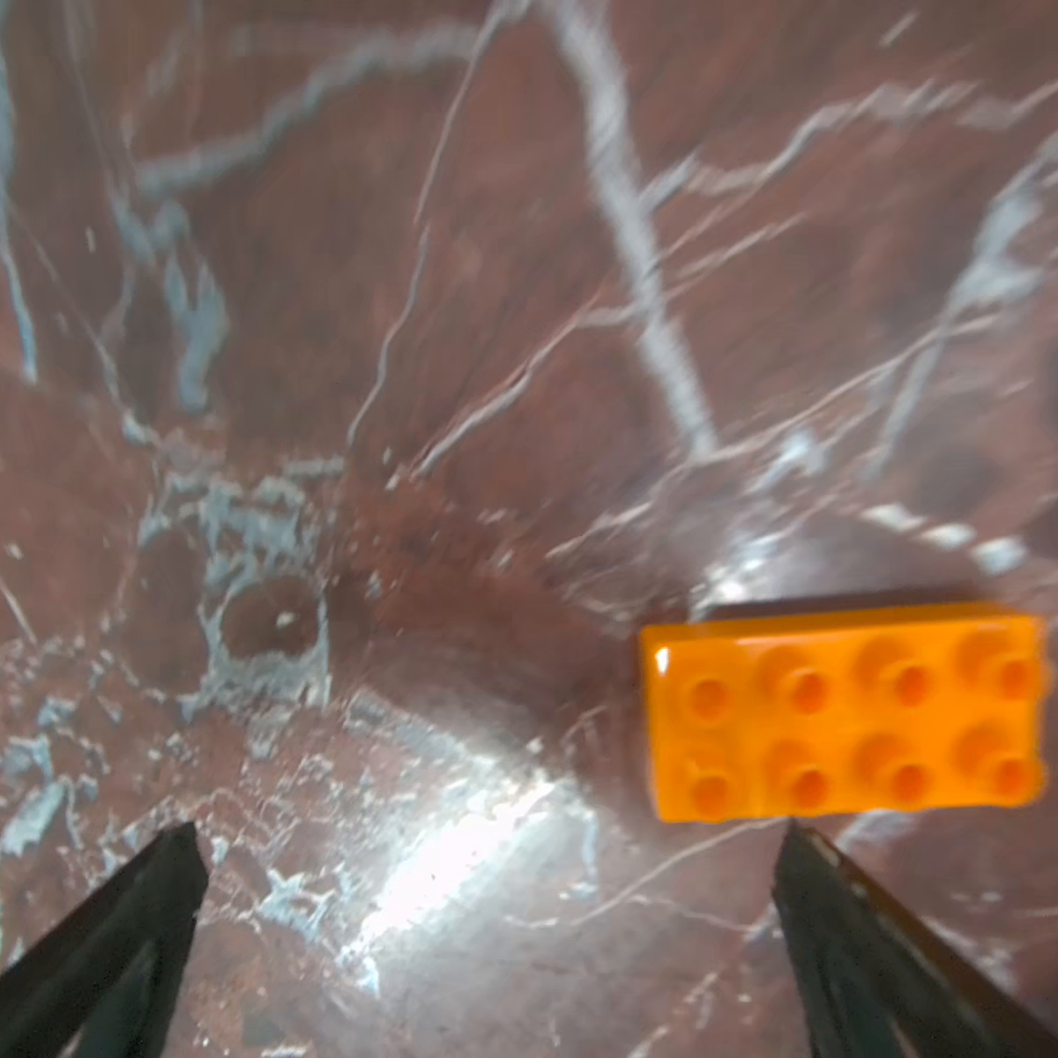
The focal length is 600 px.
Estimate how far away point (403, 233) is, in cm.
10.4
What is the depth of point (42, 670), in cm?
12.1
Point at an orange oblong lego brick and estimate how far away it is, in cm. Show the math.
Position in the image: (812, 714)
Edge pixels: (647, 722), (1042, 702)
Apparent span = √((1042 − 647)² + (722 − 702)²) = 396 px
Physical span ≈ 6.4 cm
Depth = focal length × physical span / apparent span = 600 × 6.4 / 396 = 9.7 cm
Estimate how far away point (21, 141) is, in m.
0.106
